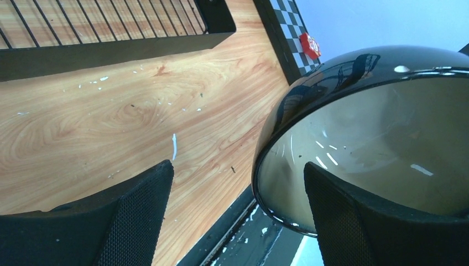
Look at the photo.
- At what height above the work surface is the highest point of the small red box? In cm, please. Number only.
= 6
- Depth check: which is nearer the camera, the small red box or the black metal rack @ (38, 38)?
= black metal rack
